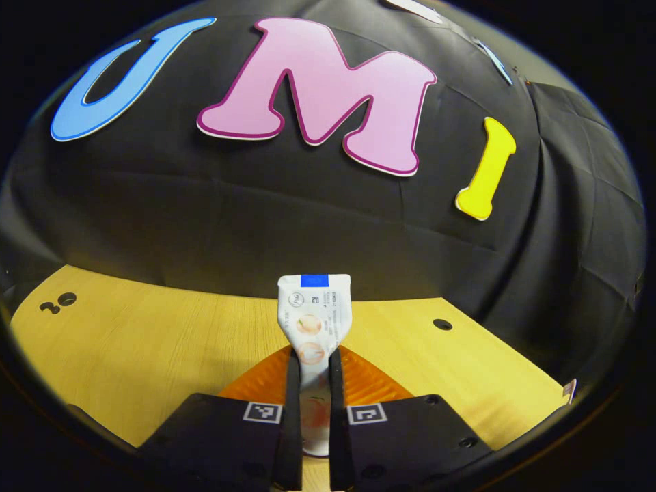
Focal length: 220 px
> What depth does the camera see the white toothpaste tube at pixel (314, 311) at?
121 mm
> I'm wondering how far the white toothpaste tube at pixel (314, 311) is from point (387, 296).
435 mm
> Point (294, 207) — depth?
327 mm
